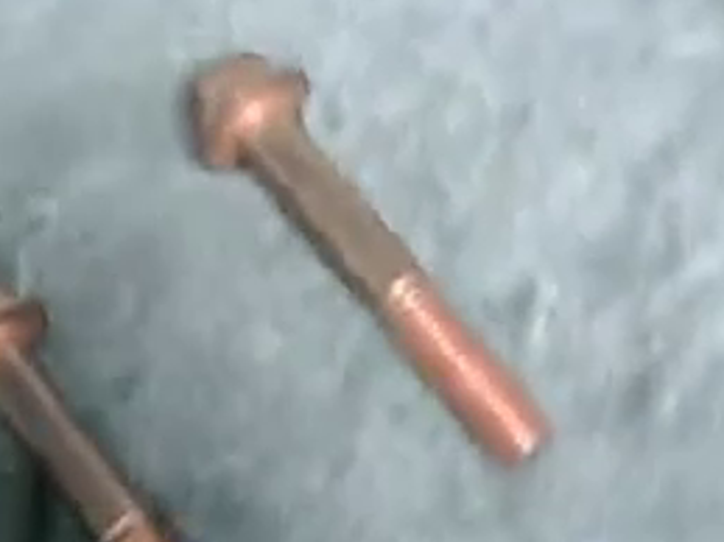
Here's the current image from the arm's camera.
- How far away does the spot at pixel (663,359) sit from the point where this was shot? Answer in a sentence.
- The camera is separated from the spot at pixel (663,359) by 7.1 inches.
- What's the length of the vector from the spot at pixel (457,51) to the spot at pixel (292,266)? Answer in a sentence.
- From the spot at pixel (457,51) to the spot at pixel (292,266) it is 1.7 inches.
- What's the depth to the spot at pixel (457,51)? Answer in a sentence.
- From the viewpoint of this photo, the spot at pixel (457,51) is 8.0 inches away.
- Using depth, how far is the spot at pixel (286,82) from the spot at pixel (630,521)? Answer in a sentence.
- The distance of the spot at pixel (286,82) from the spot at pixel (630,521) is about 3.2 inches.
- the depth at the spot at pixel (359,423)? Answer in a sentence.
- The spot at pixel (359,423) appears at a camera distance of 7.2 inches.
